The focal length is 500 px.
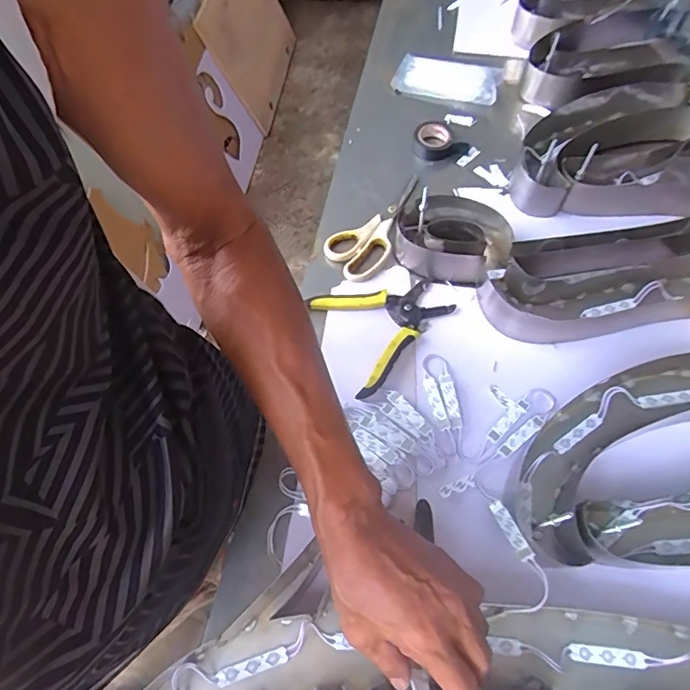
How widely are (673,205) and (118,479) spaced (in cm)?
68.2

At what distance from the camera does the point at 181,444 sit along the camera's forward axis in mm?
284

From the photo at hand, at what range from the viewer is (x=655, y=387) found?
51.9 centimetres

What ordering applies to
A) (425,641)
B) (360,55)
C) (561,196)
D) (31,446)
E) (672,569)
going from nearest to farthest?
1. (31,446)
2. (425,641)
3. (672,569)
4. (561,196)
5. (360,55)

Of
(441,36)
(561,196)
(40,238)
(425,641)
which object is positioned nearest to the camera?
(40,238)

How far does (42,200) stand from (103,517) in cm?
15.3

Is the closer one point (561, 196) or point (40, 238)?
point (40, 238)

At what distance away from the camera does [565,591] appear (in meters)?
0.428

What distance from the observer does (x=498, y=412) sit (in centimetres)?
51.2

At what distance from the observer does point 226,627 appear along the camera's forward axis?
0.431 meters

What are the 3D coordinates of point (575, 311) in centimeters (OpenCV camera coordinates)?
(26.3, -3.9, 56.6)

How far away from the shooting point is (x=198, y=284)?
36.0 cm

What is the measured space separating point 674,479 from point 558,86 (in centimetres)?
57.0

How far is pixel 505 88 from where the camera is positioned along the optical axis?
2.590 ft

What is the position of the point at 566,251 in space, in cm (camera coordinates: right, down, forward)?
(25.2, -10.6, 56.4)

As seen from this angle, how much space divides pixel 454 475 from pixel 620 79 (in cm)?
59.5

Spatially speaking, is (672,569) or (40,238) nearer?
(40,238)

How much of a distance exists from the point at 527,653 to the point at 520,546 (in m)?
0.091

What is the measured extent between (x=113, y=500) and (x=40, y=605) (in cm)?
5.3

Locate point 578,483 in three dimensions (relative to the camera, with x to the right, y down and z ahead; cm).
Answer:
(22.2, 13.2, 47.3)

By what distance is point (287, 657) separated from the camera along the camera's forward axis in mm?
414

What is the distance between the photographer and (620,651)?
408 mm

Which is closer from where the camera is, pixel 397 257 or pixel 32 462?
pixel 32 462
